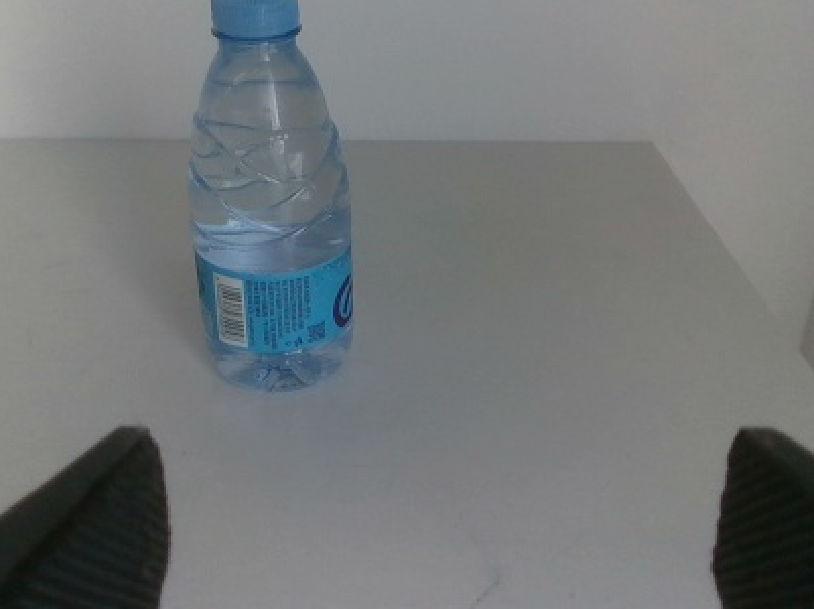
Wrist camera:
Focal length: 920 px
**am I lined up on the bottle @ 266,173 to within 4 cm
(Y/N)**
N.

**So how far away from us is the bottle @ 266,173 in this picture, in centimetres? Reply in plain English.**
The bottle @ 266,173 sits about 35.1 cm away.

